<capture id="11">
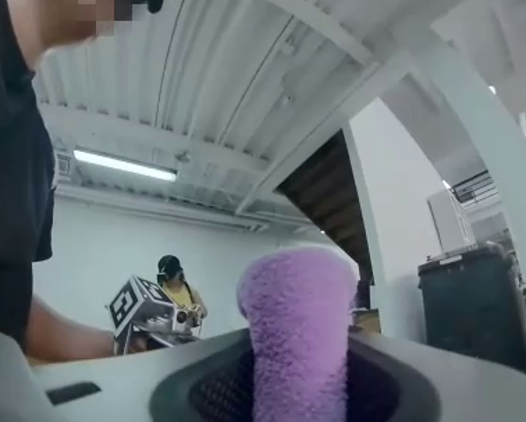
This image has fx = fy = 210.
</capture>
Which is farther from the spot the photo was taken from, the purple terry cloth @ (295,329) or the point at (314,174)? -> The point at (314,174)
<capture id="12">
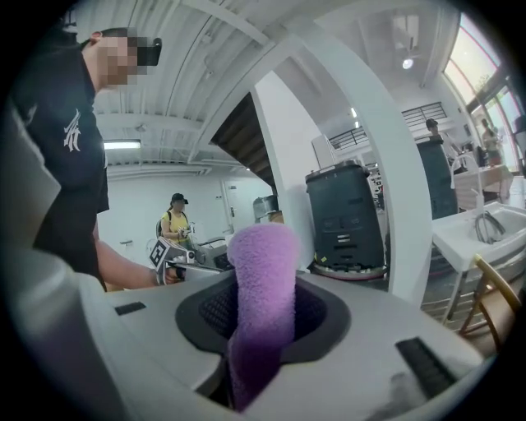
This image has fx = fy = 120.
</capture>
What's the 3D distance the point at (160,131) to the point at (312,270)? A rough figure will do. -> Approximately 10 ft
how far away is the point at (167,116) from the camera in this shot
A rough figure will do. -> Approximately 5 ft
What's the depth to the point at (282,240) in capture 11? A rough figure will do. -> Approximately 14 ft
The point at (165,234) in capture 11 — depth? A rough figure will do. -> Approximately 11 ft
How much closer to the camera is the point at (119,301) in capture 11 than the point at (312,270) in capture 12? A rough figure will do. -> 3 ft
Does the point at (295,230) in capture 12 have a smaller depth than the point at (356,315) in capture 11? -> Yes
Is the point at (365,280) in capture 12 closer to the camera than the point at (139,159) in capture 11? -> Yes
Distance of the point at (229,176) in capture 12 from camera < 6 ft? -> No
